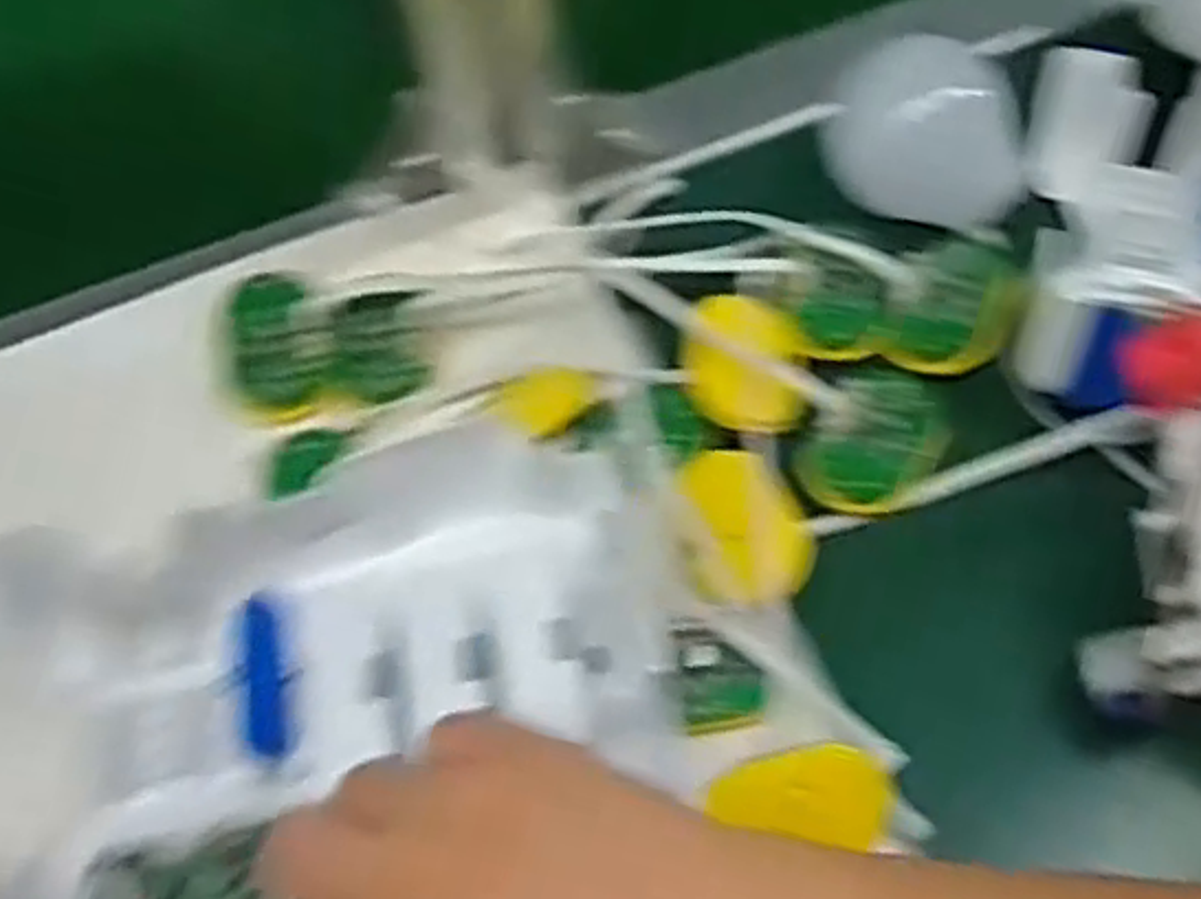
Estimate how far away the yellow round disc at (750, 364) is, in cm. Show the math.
Opposite edges: (741, 294), (741, 435)
True span: about 4.6 cm
Span in pixels = 435 - 294 = 141 px
Focal length: about 1270 px
Depth = focal length * true span / span in pixels = 1270 * 4.6 / 141 = 41.4 cm
